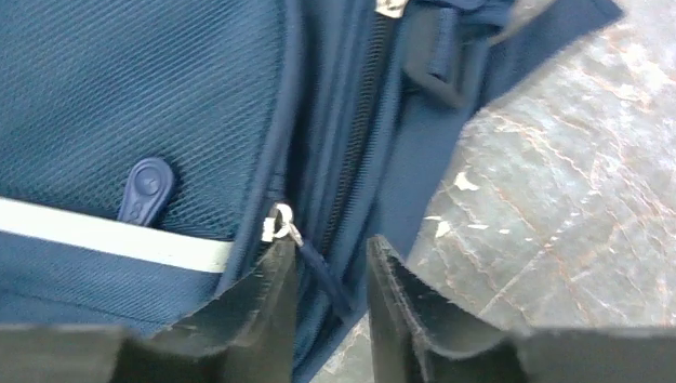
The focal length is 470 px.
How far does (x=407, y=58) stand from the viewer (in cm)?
15.5

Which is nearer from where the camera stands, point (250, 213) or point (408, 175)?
point (250, 213)

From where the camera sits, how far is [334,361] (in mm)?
233

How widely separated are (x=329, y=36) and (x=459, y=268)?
0.14 m

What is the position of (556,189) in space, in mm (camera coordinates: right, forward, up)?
(107, 229, 1)

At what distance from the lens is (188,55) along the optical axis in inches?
5.33

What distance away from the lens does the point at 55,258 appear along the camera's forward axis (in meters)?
0.14

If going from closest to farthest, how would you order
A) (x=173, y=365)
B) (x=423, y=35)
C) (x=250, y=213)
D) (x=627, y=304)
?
(x=173, y=365) < (x=250, y=213) < (x=423, y=35) < (x=627, y=304)

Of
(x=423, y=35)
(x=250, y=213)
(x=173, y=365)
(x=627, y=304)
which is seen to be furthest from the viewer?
(x=627, y=304)

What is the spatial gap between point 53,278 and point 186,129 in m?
0.06

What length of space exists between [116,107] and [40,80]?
0.97 inches

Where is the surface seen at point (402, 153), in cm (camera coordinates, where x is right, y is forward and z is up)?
(2.4, 17.1, 1.4)

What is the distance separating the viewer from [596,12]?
22.6 cm

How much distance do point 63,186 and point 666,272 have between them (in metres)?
0.26

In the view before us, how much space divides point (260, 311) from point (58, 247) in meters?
0.09

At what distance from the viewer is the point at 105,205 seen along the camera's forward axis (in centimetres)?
13.8

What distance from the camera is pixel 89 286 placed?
14.0 centimetres

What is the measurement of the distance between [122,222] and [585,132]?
21.0 centimetres

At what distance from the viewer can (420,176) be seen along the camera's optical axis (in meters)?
0.18

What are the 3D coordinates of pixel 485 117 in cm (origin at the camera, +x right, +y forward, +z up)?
(7.3, 23.1, 3.7)

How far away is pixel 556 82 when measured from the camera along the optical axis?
0.23 meters

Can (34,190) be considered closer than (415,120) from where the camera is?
Yes

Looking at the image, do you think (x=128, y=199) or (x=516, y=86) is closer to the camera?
(x=128, y=199)
